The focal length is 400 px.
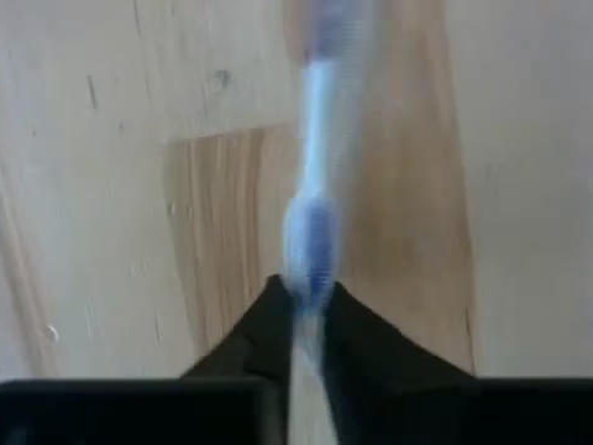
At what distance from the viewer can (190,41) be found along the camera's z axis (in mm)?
129

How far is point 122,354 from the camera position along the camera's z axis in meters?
0.13

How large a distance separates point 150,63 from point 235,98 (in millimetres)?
31

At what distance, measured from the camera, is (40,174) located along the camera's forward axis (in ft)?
0.43

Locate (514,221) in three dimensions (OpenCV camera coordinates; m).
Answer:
(0.069, 0.000, 0.132)

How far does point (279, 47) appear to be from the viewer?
0.13 m

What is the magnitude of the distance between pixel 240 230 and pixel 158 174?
0.03m

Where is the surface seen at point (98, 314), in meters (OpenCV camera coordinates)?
(-0.069, 0.032, 0.134)

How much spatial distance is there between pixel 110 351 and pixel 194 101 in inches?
3.57

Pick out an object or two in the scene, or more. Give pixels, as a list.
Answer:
- blue-and-white toothbrush (311, 162)

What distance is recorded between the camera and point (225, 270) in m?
0.13

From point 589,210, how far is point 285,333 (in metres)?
0.11

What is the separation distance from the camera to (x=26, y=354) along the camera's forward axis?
135mm

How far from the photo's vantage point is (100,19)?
129 mm

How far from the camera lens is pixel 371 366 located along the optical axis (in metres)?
0.06
